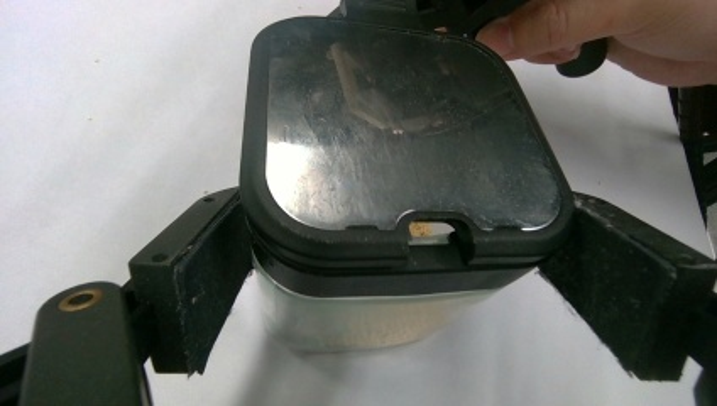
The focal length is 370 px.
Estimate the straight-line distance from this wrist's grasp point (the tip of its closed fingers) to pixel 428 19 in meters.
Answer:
0.07

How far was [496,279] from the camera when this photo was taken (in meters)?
0.08

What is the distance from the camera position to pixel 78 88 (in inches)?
7.22

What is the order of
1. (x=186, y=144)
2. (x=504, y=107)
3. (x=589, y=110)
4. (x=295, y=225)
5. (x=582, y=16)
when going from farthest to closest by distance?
(x=589, y=110) → (x=186, y=144) → (x=582, y=16) → (x=504, y=107) → (x=295, y=225)

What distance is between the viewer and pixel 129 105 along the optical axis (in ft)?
0.60

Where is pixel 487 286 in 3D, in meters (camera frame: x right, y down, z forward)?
(0.029, 0.019, 0.083)

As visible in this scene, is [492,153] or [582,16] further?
[582,16]

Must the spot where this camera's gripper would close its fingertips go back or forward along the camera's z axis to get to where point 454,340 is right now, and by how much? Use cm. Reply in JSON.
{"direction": "forward", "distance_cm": 3.9}

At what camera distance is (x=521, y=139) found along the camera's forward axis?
0.287 ft

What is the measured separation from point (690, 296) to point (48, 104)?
0.24 metres

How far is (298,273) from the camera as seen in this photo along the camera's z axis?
0.229 ft

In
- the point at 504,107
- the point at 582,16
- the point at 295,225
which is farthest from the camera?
the point at 582,16

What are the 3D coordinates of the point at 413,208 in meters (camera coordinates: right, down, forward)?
(0.011, 0.001, 0.073)

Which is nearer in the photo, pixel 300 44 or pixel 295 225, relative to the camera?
pixel 295 225

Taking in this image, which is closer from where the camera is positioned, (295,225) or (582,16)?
(295,225)

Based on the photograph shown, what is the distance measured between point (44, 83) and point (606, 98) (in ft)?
1.11

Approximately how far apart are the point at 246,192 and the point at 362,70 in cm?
4.4

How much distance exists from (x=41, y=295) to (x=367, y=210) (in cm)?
13.6

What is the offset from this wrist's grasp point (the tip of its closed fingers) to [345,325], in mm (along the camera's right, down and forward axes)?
(-14, 36, 3)

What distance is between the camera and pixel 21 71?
0.18 m

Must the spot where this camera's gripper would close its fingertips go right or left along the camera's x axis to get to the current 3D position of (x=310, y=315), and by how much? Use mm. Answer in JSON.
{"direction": "left", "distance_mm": 24}

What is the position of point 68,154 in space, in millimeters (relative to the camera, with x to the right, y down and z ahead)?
(-130, -22, 164)

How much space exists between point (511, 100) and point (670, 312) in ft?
0.19

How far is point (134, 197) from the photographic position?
0.16 meters

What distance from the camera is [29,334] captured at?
0.405 feet

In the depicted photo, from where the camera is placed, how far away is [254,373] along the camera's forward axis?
0.431 feet

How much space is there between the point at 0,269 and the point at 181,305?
0.12 m
